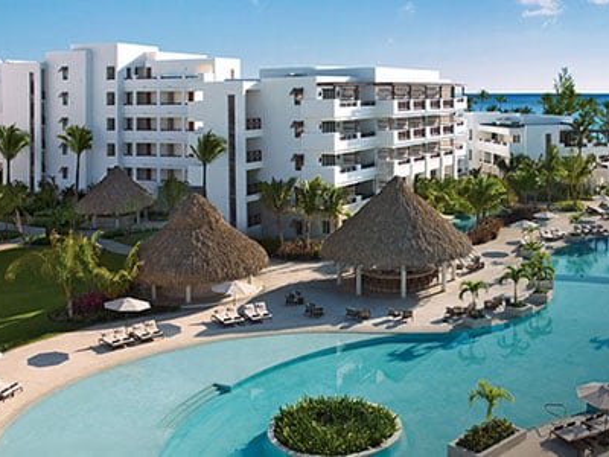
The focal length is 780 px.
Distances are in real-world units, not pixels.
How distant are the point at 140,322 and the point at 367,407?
1232 cm

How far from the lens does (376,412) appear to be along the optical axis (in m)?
21.6

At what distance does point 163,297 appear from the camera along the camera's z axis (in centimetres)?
3443

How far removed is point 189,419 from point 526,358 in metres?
11.9

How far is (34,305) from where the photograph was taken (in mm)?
33395

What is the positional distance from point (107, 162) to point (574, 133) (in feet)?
137

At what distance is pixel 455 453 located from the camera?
61.6 feet

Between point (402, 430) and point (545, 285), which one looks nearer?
point (402, 430)

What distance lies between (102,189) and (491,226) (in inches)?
942

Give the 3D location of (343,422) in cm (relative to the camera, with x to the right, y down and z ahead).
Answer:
(105, 525, 2119)

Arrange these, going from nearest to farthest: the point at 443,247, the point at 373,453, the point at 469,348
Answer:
1. the point at 373,453
2. the point at 469,348
3. the point at 443,247

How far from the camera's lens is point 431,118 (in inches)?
2334

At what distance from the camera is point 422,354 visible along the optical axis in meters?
27.7

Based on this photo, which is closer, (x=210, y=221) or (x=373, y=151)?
(x=210, y=221)

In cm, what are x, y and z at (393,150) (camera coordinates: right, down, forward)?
(602, -530, 5271)

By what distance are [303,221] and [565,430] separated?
29.0 metres

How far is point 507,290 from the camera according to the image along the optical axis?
35.0 m

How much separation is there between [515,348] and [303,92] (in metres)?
23.7

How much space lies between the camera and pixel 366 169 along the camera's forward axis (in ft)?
165

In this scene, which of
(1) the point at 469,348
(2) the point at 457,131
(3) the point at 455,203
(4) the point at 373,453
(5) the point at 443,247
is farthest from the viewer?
(2) the point at 457,131

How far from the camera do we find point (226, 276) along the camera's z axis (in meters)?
32.9

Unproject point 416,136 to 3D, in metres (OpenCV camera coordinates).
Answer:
(7.88, -6.50, 54.84)
